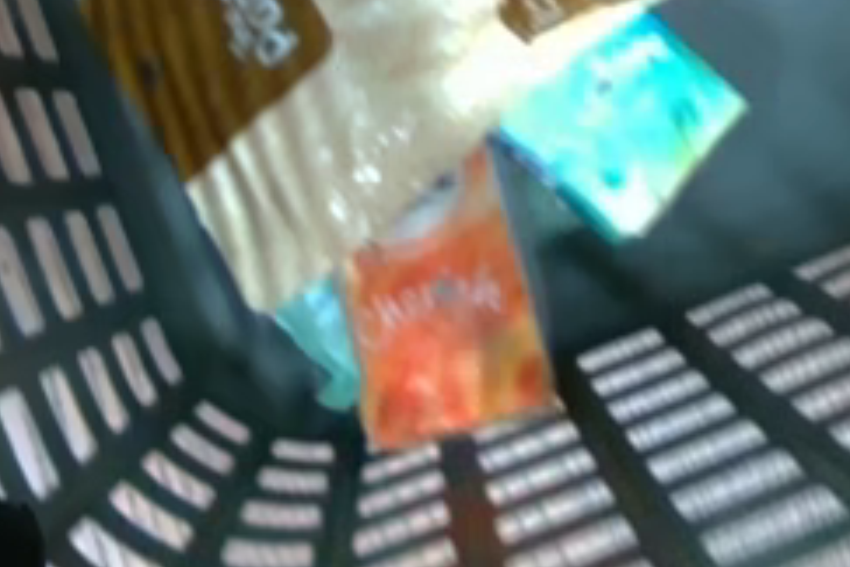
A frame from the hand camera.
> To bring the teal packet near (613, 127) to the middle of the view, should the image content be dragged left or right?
left
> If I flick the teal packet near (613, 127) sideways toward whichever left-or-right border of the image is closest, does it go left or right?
right
